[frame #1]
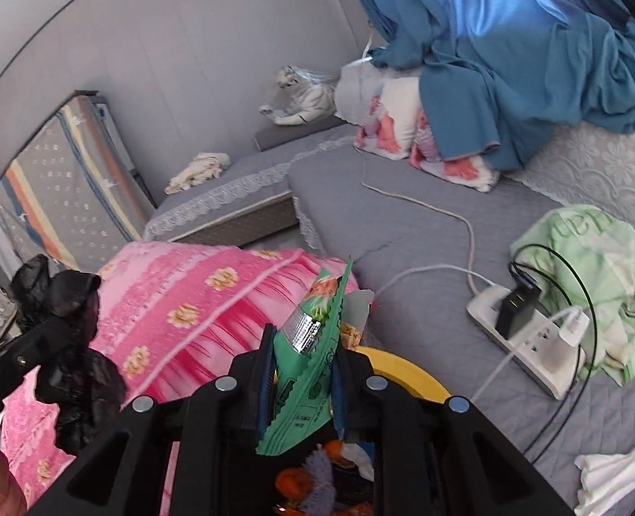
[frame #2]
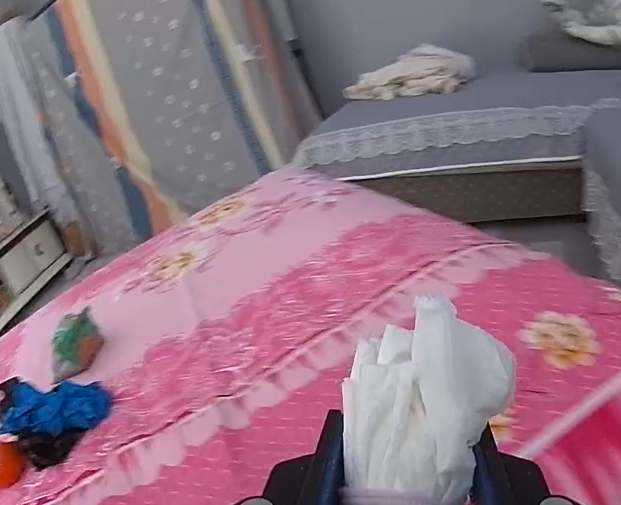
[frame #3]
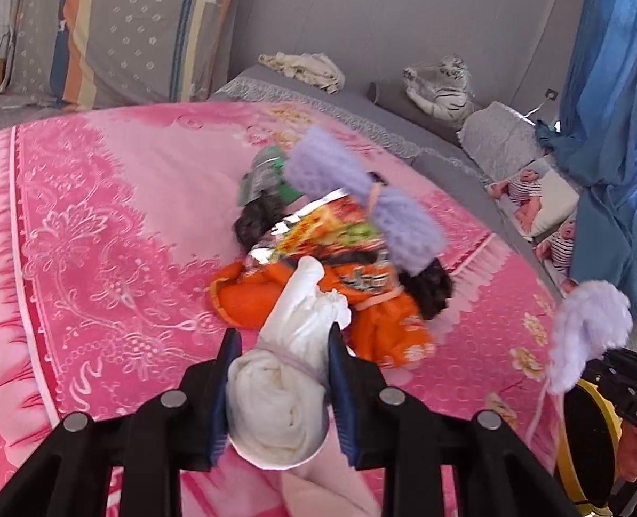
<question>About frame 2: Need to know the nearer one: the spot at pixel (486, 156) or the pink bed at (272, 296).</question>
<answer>the pink bed at (272, 296)</answer>
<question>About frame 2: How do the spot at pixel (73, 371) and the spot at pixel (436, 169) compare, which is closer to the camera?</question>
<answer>the spot at pixel (73, 371)</answer>
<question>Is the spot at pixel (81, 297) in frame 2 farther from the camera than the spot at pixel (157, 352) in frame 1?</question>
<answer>yep</answer>
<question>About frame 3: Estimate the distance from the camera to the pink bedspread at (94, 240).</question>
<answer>0.220 m</answer>
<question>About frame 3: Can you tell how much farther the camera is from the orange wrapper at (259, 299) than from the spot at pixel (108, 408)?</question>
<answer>0.071 m</answer>
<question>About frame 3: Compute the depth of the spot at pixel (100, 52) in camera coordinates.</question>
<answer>1.394 m</answer>
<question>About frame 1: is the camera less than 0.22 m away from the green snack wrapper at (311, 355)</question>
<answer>yep</answer>
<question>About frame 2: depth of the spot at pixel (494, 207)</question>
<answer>1.401 m</answer>
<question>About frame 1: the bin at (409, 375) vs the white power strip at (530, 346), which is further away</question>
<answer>the white power strip</answer>
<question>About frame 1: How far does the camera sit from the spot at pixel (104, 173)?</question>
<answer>1.539 m</answer>
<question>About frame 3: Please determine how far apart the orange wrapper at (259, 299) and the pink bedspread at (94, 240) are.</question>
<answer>0.148 m</answer>
